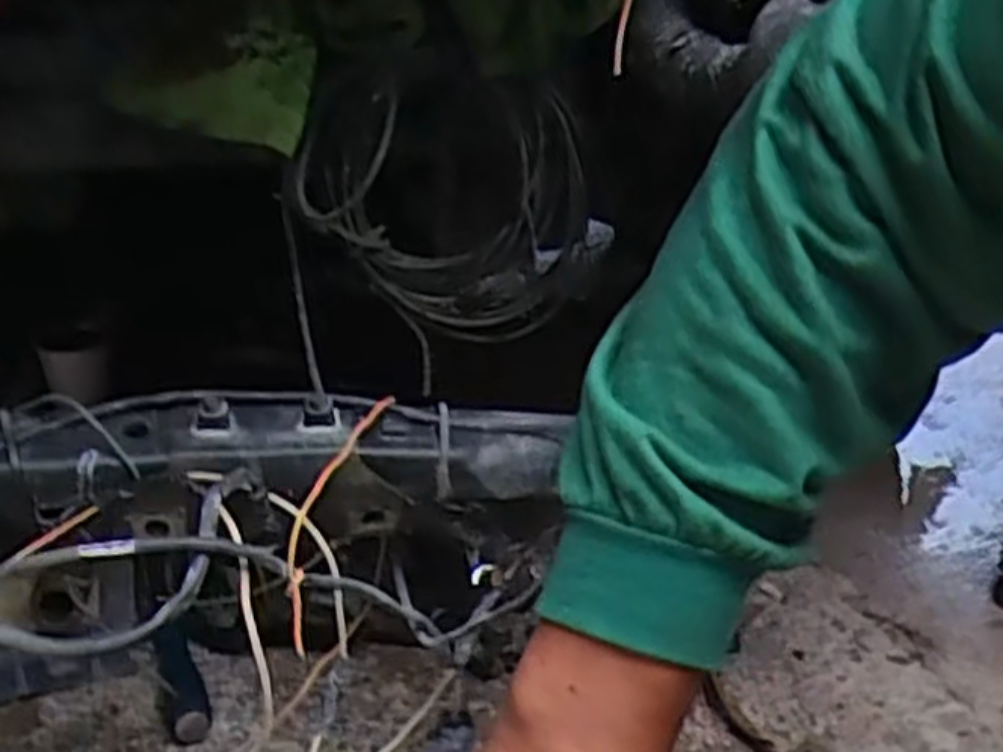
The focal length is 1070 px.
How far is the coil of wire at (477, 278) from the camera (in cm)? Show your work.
Edge pixels: (283, 189), (586, 189)
Real span ~ 15.9 cm
Span in pixels = 586 - 283 = 303 px
Depth = focal length * real span / span in pixels = 1070 * 15.9 / 303 = 56.1 cm
